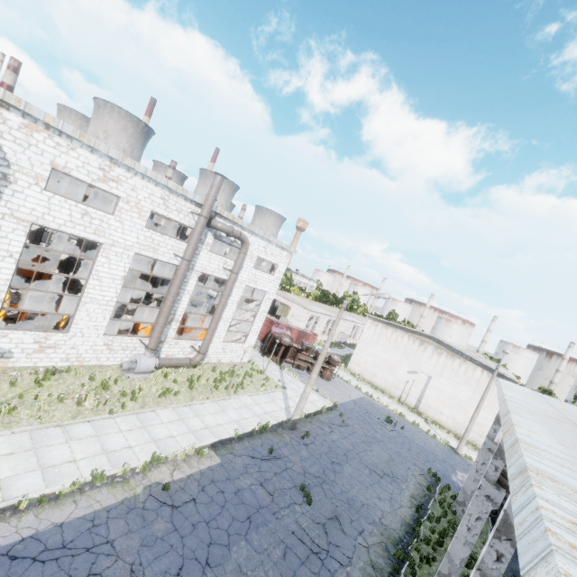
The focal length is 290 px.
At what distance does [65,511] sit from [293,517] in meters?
8.13

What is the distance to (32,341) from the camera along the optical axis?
1399 centimetres

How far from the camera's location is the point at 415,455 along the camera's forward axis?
22.2 metres

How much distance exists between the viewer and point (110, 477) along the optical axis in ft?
34.0

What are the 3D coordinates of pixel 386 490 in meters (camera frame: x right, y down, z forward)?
(5.53, 11.44, 16.31)

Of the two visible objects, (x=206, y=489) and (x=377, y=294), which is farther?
(x=377, y=294)

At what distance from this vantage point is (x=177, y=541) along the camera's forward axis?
918 centimetres

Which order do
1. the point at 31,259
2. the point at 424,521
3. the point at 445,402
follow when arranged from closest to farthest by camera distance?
the point at 424,521 < the point at 31,259 < the point at 445,402

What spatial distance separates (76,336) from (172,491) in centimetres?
975

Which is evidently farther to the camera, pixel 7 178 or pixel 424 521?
pixel 424 521

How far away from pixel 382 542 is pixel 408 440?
13.8 meters

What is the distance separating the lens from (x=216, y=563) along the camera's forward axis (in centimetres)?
904

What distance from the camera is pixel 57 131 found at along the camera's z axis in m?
12.1

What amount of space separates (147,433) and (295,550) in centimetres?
777

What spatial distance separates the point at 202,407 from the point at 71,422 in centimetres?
653

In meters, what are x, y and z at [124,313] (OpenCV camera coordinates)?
(-14.22, 2.15, 25.06)

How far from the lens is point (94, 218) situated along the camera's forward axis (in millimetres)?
14133

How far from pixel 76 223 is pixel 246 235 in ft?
34.7

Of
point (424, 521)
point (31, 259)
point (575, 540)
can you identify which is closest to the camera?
point (575, 540)

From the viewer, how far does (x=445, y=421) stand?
3170cm

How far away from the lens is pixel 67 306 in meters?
17.6

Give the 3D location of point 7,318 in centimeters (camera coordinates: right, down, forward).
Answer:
(-1620, 174, 1664)
